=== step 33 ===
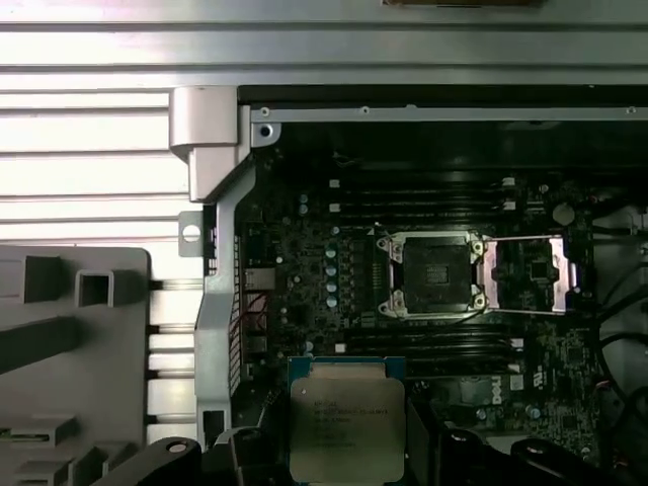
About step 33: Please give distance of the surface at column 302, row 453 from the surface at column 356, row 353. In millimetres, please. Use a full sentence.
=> Measured point to point, the surface at column 302, row 453 and the surface at column 356, row 353 are 196 mm apart.
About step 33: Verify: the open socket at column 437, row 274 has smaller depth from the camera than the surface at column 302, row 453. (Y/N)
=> N
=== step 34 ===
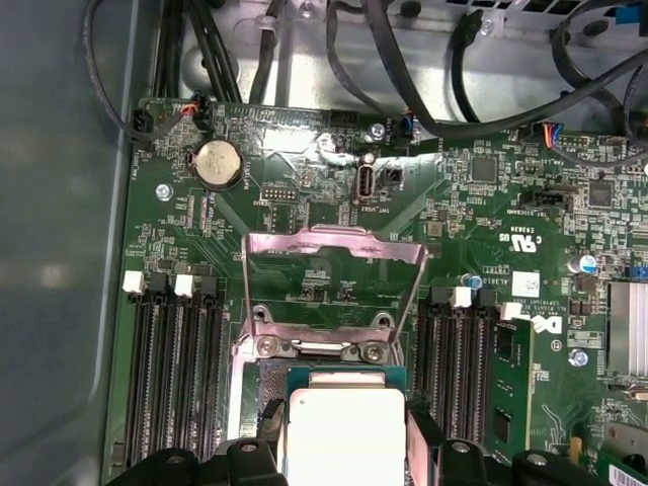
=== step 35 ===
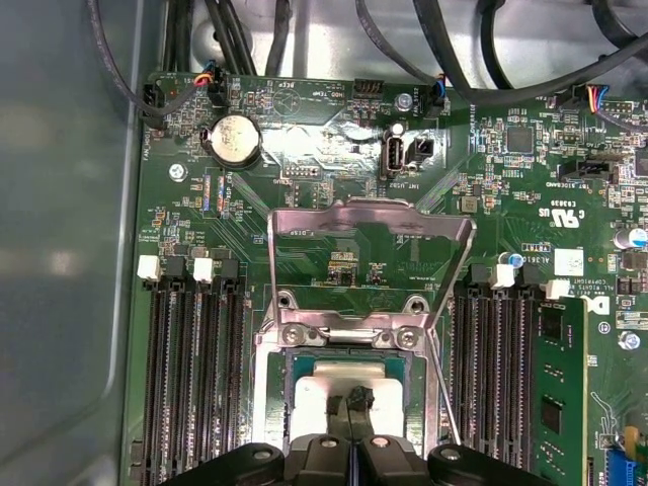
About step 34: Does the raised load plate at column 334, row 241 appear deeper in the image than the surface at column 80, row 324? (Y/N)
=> Y
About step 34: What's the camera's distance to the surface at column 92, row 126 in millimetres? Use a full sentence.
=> The camera is separated from the surface at column 92, row 126 by 152 mm.
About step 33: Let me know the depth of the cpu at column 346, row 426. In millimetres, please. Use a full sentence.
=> From the lens, the cpu at column 346, row 426 is about 148 mm away.
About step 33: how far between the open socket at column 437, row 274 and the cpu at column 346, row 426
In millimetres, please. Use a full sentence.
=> The 3D distance between the open socket at column 437, row 274 and the cpu at column 346, row 426 comes to 223 mm.
